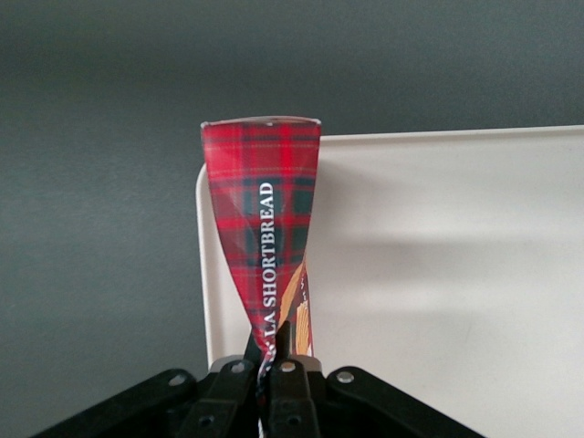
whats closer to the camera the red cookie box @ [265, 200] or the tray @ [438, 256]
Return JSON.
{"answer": "red cookie box"}
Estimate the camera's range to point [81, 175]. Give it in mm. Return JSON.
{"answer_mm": 240}
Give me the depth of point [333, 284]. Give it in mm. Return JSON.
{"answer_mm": 252}
